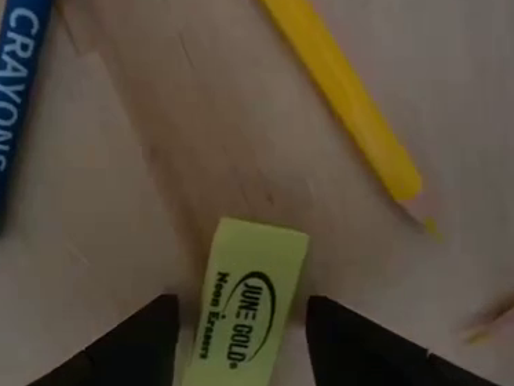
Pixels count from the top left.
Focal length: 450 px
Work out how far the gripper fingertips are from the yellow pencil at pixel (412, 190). About 5 centimeters.
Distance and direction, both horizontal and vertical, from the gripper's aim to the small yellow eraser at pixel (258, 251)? 0 centimeters to the right, then 2 centimeters up.
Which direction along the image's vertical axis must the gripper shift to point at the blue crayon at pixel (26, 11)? Up.
